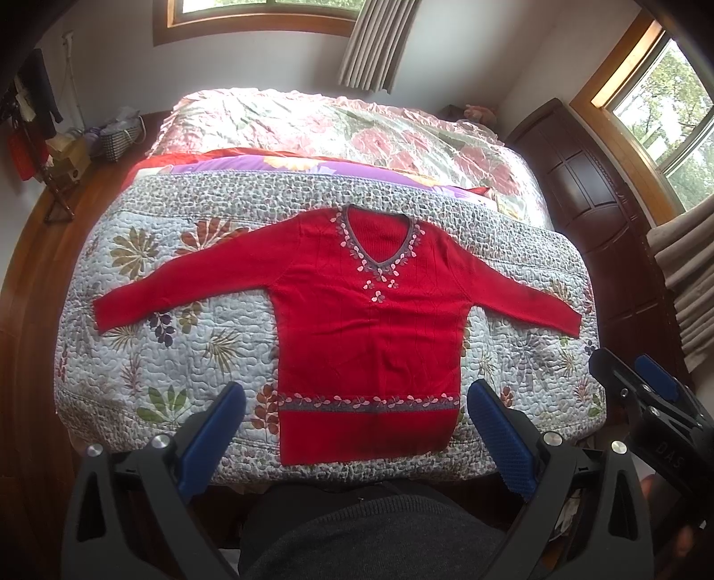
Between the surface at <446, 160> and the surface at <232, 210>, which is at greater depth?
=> the surface at <446, 160>
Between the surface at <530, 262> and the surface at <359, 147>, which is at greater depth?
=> the surface at <359, 147>
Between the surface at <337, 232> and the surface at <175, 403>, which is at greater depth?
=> the surface at <337, 232>
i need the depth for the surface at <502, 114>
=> around 151.4 cm
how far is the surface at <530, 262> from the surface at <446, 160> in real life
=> around 74.7 cm
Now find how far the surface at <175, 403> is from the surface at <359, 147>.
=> around 118.7 cm
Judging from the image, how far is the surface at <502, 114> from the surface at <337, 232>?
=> around 196.6 cm
